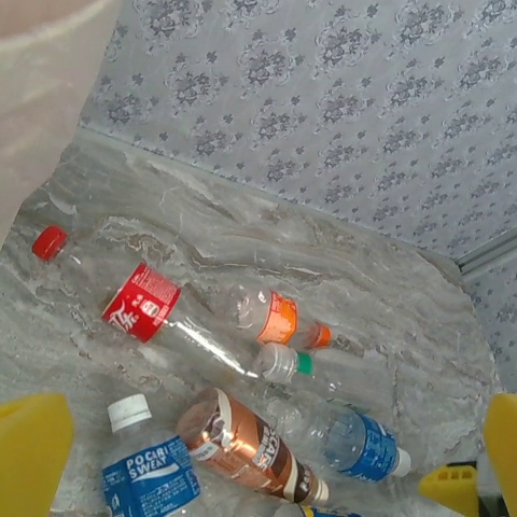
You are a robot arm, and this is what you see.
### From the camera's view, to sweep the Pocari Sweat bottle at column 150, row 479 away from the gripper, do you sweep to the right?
No

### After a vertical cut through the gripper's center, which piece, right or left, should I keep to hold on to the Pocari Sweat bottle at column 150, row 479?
Left

